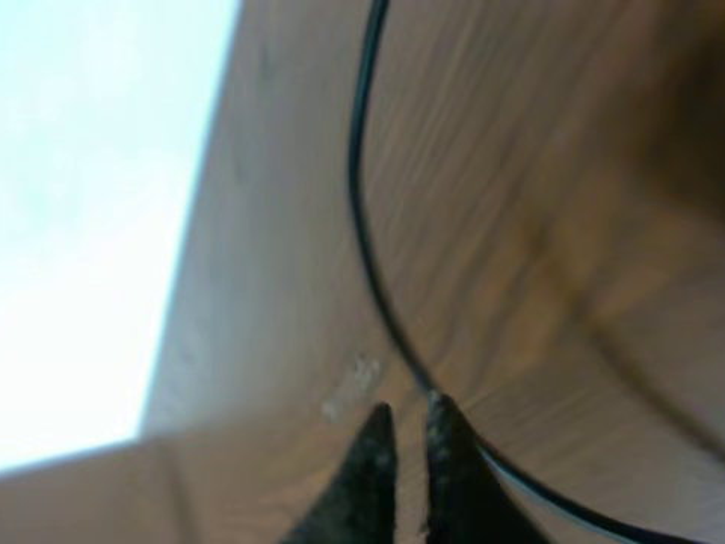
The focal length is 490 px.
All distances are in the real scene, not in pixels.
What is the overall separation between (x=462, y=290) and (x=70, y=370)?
2.702 ft

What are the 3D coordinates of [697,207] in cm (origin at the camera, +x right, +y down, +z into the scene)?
(8.5, -1.6, 11.8)

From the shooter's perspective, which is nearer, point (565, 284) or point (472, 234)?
point (565, 284)

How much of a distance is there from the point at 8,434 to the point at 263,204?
899 mm

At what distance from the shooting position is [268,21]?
336mm

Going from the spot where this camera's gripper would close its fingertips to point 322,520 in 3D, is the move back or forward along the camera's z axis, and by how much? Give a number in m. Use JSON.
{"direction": "back", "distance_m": 0.037}

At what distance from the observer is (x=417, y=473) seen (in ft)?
0.761

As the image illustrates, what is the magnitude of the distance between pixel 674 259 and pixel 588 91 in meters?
0.056

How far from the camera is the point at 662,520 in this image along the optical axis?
0.132 metres

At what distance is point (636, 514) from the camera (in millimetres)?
139

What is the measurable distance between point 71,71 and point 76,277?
29.9 cm

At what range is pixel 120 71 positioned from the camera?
41.0 centimetres

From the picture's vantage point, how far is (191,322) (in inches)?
23.74

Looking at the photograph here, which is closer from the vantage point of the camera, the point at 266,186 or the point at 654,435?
the point at 654,435

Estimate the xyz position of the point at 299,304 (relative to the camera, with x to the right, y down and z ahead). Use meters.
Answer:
(-0.041, 0.022, 0.331)

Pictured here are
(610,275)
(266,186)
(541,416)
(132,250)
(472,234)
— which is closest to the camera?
(610,275)

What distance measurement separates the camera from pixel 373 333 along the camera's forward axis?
255 mm

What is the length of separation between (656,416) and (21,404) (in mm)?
1003

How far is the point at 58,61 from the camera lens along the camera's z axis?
389 millimetres

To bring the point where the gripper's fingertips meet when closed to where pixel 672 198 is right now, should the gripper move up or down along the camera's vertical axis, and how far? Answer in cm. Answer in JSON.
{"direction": "up", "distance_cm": 5.4}

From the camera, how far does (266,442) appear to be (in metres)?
0.411

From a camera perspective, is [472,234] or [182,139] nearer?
[472,234]

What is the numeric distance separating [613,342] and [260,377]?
0.317 metres

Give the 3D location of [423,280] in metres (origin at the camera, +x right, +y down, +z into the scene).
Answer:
(0.027, 0.004, 0.215)

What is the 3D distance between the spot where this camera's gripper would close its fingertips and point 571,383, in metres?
0.086

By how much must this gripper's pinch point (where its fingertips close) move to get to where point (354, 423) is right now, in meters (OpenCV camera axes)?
(-0.011, 0.052, 0.186)

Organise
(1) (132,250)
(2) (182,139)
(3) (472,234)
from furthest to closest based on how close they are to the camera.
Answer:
1. (1) (132,250)
2. (2) (182,139)
3. (3) (472,234)
